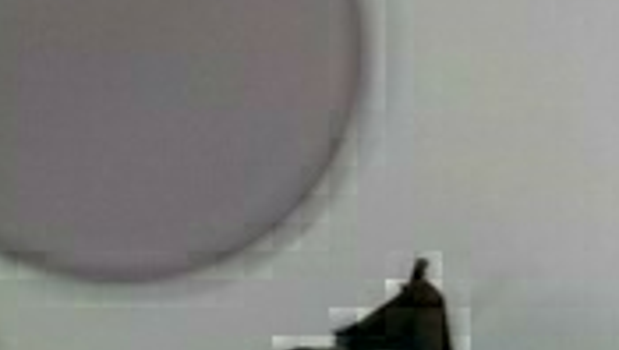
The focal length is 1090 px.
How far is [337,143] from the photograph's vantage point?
1.819 ft

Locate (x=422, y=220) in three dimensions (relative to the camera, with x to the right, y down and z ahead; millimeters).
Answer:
(58, 24, 556)

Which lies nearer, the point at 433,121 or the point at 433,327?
the point at 433,327

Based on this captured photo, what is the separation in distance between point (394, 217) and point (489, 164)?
56mm

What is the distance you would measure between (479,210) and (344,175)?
0.071 metres

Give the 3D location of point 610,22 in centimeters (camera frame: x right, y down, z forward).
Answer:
(15.5, -7.8, 55.1)

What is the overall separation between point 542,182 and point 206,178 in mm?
172

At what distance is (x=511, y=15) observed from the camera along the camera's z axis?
0.554m

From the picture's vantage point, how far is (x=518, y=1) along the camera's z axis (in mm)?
554

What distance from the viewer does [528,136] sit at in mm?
554

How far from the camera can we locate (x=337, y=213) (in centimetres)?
55.9

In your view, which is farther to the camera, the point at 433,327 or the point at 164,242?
the point at 164,242

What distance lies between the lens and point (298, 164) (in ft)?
1.827

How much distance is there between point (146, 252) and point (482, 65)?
0.195 metres

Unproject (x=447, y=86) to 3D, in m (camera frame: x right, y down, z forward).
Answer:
(0.071, -0.045, 0.556)

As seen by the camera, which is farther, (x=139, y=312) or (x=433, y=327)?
(x=139, y=312)

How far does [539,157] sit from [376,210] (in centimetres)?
8.8

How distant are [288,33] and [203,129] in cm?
6.5

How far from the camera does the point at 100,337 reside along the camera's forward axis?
56.9 cm

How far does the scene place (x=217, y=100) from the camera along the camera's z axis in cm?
55.3

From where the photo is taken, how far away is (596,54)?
552 millimetres
